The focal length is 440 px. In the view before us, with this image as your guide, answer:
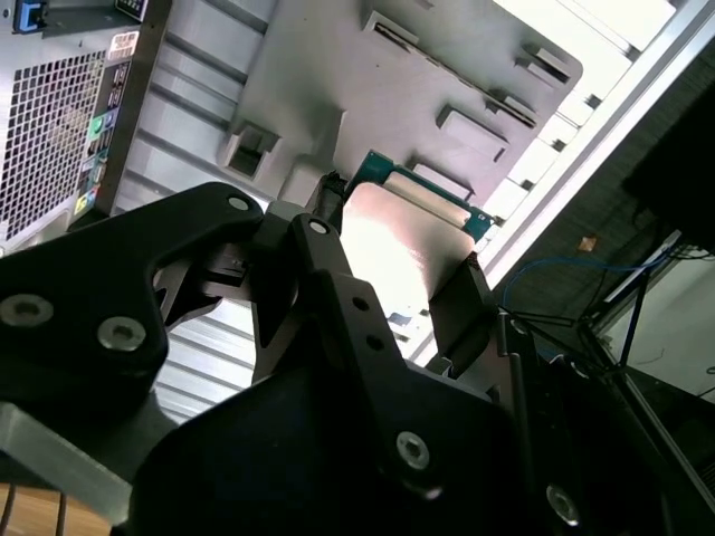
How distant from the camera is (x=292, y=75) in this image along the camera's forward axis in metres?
0.33

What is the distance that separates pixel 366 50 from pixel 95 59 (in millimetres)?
175

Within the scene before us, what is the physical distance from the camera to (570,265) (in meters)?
1.30

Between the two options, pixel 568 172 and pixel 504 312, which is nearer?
pixel 504 312

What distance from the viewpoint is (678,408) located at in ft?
5.06

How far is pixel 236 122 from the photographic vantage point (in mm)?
345

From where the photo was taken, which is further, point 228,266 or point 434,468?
point 228,266

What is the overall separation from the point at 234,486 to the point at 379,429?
0.02 m

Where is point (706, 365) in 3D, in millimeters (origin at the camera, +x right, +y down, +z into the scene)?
(1103, 316, 1378)

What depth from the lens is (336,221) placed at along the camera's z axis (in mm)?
128

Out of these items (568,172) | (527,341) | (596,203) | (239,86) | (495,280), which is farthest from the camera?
(596,203)

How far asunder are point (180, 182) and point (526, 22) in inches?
11.66

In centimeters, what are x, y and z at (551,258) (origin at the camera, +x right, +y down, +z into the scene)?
(56.9, -2.0, 128.8)

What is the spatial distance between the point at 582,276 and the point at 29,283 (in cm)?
144.9

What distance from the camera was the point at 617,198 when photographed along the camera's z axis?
3.869ft

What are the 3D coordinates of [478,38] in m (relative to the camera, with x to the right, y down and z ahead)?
(0.086, -0.161, 0.310)

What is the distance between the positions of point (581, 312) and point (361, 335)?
1.50 metres

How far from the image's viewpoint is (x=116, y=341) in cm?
6.3

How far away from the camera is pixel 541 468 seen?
0.07 metres

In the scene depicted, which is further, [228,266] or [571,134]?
[571,134]

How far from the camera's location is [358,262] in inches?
5.66

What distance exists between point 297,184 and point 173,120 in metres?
0.19

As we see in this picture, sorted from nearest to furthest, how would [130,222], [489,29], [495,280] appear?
[130,222] → [489,29] → [495,280]
